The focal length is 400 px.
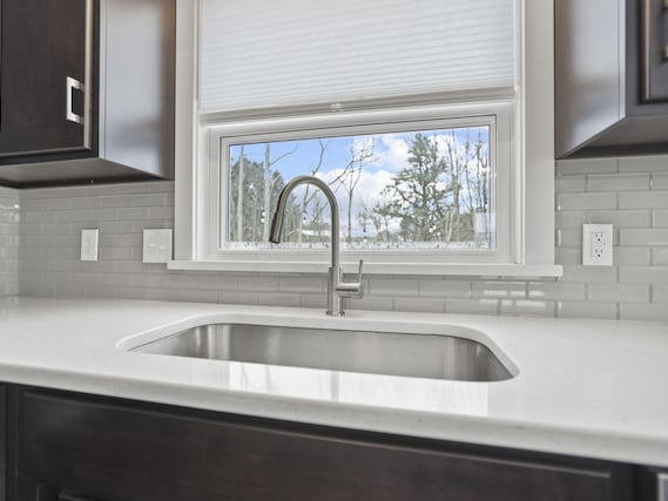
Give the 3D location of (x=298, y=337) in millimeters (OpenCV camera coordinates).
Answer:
(-104, 257, 1168)

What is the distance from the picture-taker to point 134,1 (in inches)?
48.7

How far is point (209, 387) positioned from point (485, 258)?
0.97 m

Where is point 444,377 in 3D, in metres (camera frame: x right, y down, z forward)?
(0.29, 0.33, 1.04)

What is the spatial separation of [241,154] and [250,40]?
404 mm

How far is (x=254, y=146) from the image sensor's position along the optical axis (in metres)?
1.52

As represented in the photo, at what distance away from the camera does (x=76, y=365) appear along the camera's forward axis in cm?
67

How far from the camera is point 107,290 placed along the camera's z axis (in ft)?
5.03

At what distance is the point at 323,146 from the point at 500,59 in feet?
2.06

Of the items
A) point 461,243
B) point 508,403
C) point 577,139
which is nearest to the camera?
point 508,403

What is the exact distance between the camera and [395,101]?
51.1 inches

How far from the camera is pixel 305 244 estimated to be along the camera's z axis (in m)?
1.44

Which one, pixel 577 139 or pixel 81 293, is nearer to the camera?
pixel 577 139

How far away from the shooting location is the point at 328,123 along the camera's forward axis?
1.41 metres

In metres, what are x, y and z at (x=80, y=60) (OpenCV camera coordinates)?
(-0.71, -0.53, 1.09)

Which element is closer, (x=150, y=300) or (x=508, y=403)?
(x=508, y=403)

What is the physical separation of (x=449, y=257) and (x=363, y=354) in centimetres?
44

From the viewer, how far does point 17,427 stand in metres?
0.70

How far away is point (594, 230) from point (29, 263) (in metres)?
2.08

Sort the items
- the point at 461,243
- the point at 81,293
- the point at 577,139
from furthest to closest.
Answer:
the point at 81,293, the point at 461,243, the point at 577,139

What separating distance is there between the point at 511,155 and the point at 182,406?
1.15m

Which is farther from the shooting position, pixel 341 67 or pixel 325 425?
pixel 341 67

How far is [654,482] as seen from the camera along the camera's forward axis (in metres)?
0.46
